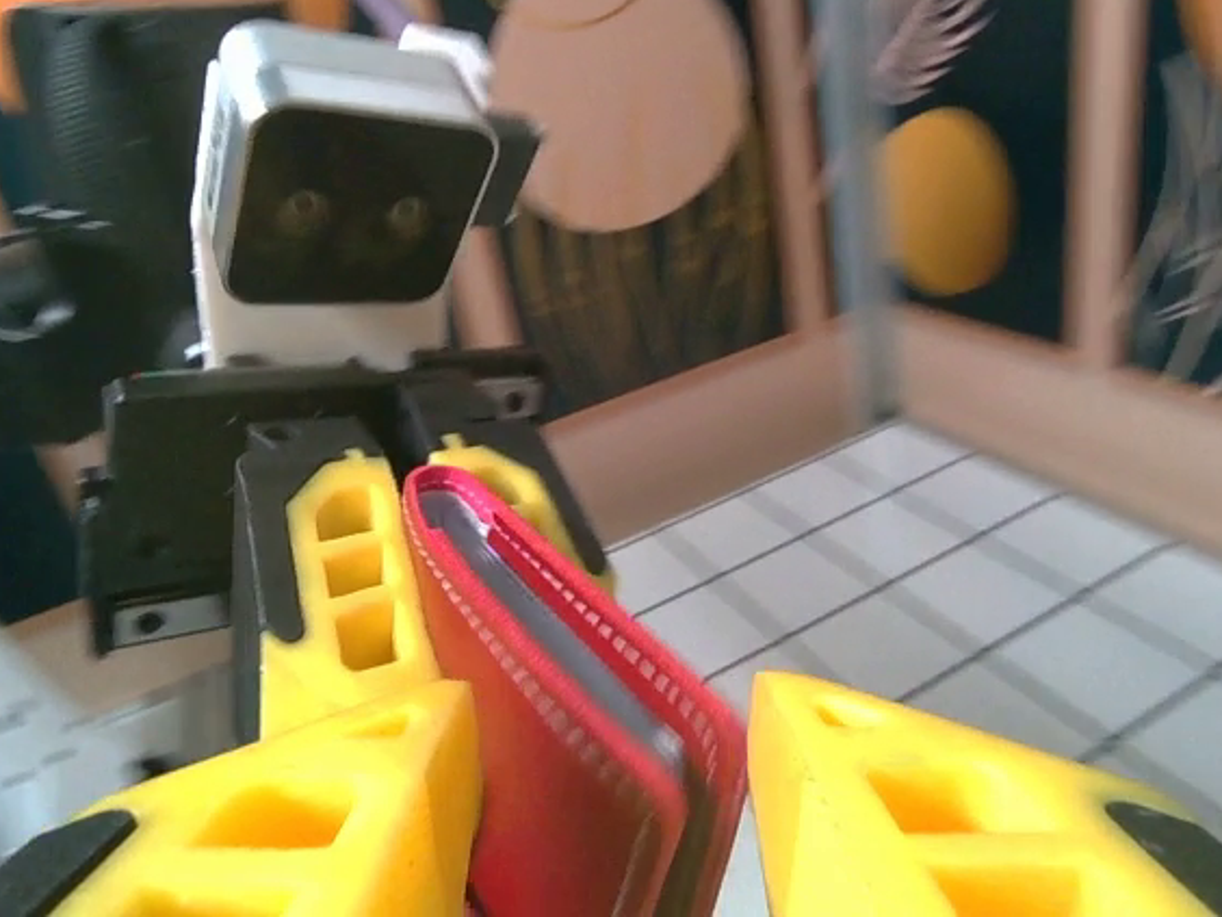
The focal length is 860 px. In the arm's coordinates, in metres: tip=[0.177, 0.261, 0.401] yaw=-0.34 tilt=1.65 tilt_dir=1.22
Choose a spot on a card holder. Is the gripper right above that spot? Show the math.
Card holder: pixel (614, 755)
Where the gripper would land: (619, 763)
Offset right in the picture ≈ -0.001 m
Offset up in the picture ≈ 0.001 m
Picture right, in the arm's axes = (cos(yaw), sin(yaw)) = (cos(-0.34), sin(-0.34)) = (0.943, -0.333)
Picture up, in the arm's axes = (-sin(yaw), cos(yaw)) = (0.333, 0.943)
Move = offset right * picture right + offset up * picture up = -0.001 * (0.943, -0.333) + 0.001 * (0.333, 0.943) = (-0.001, 0.001) m
Target = tip + move = (0.177, 0.261) + (-0.001, 0.001) = (0.176, 0.262) m
Distance to move = sqrt((-0.001)^2 + 0.001^2) = 0.001 m
Lined up (within 0.02 m)? 0.001 < 0.02, so yes
